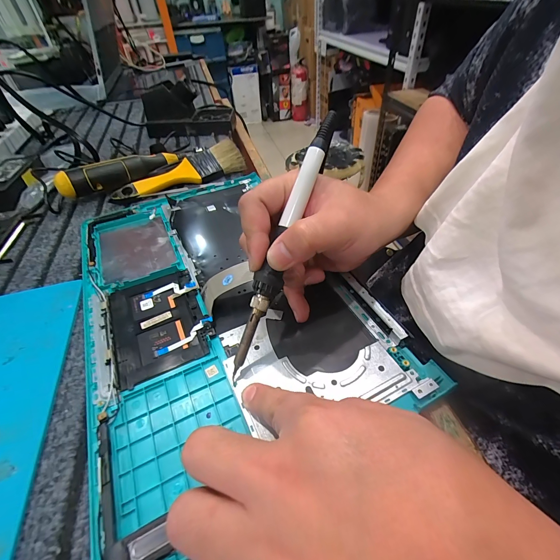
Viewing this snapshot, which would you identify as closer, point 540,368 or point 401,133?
point 540,368

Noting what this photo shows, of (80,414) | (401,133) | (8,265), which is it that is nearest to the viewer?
(80,414)

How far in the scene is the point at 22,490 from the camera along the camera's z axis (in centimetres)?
17.9

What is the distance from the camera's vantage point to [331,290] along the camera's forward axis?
10.87 inches

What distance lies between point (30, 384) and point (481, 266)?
1.094 feet

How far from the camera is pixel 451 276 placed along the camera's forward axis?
207 millimetres

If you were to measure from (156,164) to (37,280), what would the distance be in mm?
227

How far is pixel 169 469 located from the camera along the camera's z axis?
0.18 meters

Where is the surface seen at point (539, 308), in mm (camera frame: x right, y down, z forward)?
(136, 15, 152)

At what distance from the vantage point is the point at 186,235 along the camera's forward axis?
13.21 inches

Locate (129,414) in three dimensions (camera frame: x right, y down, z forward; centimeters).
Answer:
(-10.1, 9.0, 20.3)

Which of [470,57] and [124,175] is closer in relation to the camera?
[470,57]

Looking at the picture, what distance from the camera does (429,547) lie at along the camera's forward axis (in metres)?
0.08

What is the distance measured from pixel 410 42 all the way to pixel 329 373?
1.56 meters

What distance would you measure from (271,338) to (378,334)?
8.7 cm

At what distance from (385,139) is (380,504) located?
1.61m

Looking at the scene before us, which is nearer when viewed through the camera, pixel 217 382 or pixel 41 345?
pixel 217 382

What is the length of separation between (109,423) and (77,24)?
1312mm

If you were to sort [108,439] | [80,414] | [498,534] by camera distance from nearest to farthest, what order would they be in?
[498,534], [108,439], [80,414]

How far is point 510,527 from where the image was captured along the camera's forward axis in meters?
0.08

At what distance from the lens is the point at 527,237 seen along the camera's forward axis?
0.525 feet

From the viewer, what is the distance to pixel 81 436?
7.89 inches

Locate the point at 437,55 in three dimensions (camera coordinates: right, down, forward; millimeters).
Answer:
(636, -905, 1163)
